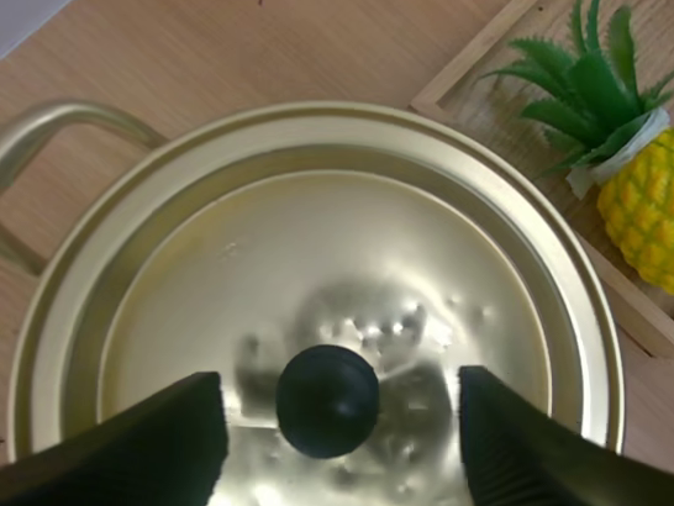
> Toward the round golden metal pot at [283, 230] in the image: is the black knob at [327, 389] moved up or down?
up
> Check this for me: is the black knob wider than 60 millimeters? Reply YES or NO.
NO
